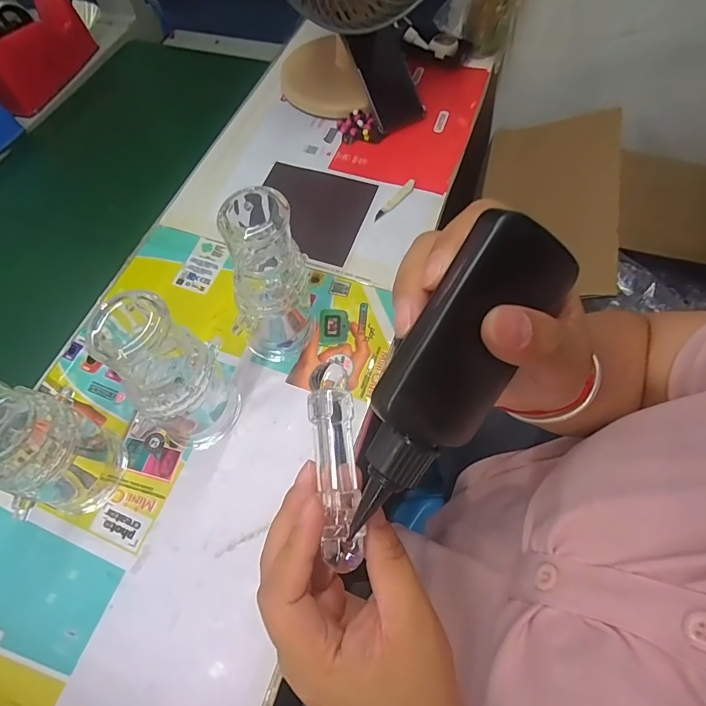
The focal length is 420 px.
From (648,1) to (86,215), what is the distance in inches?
37.06

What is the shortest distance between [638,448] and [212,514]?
1.057 ft

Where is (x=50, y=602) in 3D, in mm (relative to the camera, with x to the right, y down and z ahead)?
(-252, 206, 335)

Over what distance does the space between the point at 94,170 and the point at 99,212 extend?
0.08m

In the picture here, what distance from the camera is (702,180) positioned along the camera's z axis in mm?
748

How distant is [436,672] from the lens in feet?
0.65

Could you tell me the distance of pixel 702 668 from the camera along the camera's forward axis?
0.19 metres

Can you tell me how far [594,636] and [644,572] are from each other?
0.131 feet

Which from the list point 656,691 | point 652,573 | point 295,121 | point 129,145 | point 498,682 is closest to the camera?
point 656,691

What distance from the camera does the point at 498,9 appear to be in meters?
0.61

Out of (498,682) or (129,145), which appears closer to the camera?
(498,682)

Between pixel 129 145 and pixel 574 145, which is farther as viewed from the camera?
pixel 129 145

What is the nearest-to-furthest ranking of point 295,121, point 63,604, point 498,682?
point 498,682
point 63,604
point 295,121

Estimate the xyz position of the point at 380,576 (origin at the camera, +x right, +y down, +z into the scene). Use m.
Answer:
(0.011, 0.101, 0.199)

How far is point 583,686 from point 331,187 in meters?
0.53

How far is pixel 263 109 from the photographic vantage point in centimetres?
58.0

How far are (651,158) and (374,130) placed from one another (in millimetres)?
497

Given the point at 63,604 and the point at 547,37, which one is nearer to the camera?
the point at 63,604

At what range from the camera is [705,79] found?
0.72m

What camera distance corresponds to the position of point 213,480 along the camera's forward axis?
38.4 cm

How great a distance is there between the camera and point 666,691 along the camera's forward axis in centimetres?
19.6

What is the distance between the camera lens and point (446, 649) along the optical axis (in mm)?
209

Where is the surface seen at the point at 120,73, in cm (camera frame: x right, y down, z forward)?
(-43.1, -51.7, 72.3)
